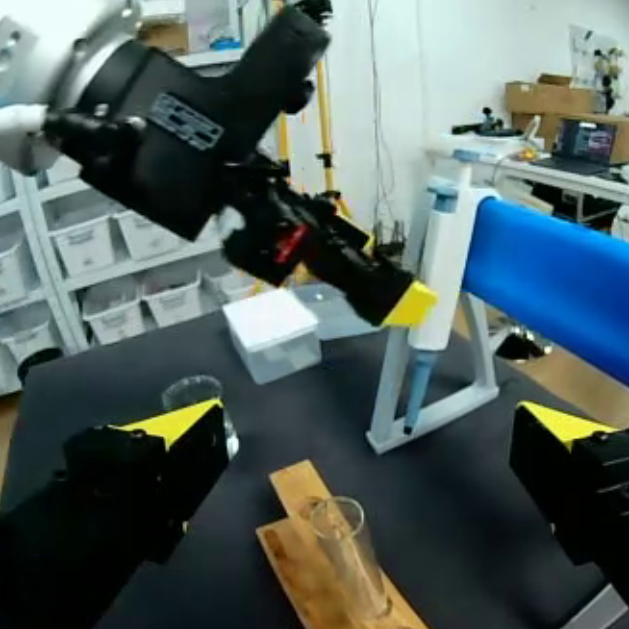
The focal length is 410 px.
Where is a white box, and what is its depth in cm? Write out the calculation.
Location: (272, 326)
Edge pixels: (235, 347), (317, 320)
Apparent size = sqrt((317 - 235)^2 + (347 - 320)^2) = 86 px
Real size ≈ 11.6 cm
Distance = focal length * real size / apparent size = 410 * 11.6 / 86 = 55.3 cm
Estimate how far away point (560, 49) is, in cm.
329.2
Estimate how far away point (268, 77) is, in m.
0.148
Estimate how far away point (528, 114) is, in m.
2.936
